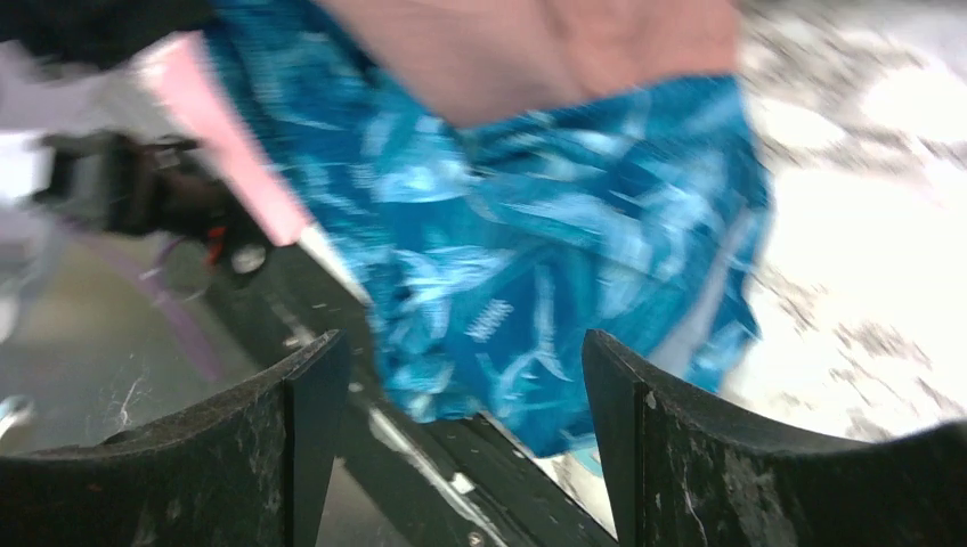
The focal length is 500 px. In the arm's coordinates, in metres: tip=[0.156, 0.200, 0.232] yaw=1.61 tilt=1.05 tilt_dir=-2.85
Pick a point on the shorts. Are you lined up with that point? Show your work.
Shorts: at (536, 252)
Where the gripper would land, going straight down: (567, 339)
Error right in the picture ≈ -0.013 m
Error up in the picture ≈ 0.045 m
Picture right, in the arm's axes = (cos(yaw), sin(yaw)) = (cos(1.61), sin(1.61)) = (-0.039, 0.999)
Picture up, in the arm's axes = (-sin(yaw), cos(yaw)) = (-0.999, -0.039)
Move = error right × picture right + error up × picture up = -0.013 × (-0.039, 0.999) + 0.045 × (-0.999, -0.039) = (-0.044, -0.015) m
New position = tip + move = (0.156, 0.200) + (-0.044, -0.015) = (0.112, 0.185) m
Length of the move = √((-0.044)² + (-0.015)²) = 0.046 m
Lined up (within 0.02 m)? 0.046 ≥ 0.02, so no
